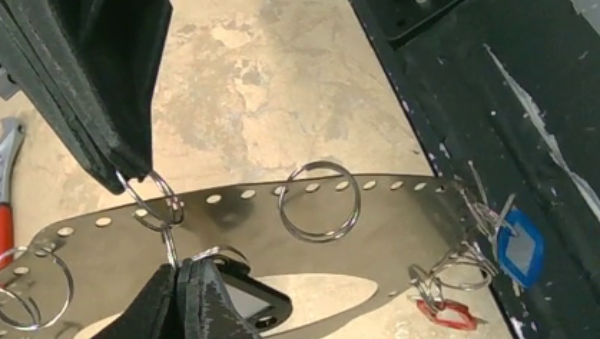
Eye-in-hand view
the spot at pixel <387, 209> depth value:
16.8 cm
more distant: the spot at pixel <489, 103> or the spot at pixel <78, 92>:
the spot at pixel <489, 103>
more remote of the spot at pixel <66, 261> and the spot at pixel <320, 83>:
the spot at pixel <320, 83>
lens-to-spot at pixel <537, 62> distance:
37.2 cm
camera-to-spot at pixel <576, 192> distance:
33.3 cm
distance between the spot at pixel <66, 261> and the spot at pixel <537, 62>:
30.9 cm
